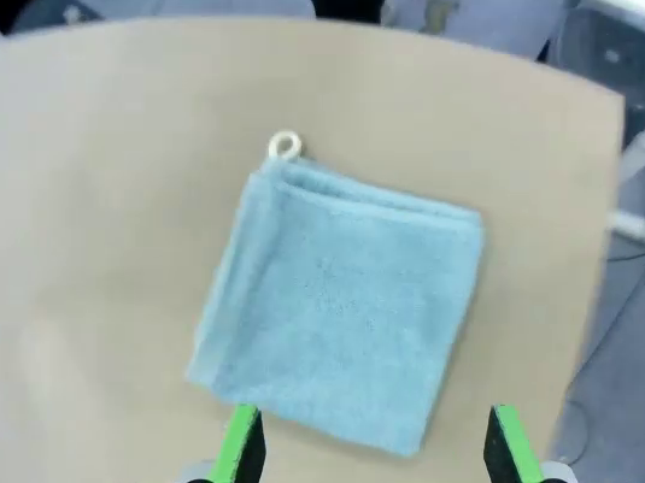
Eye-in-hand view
Q: teleop here, will the towel @ (338, 305) fit between the pads at 7 centimeters open? True or false?
A: false
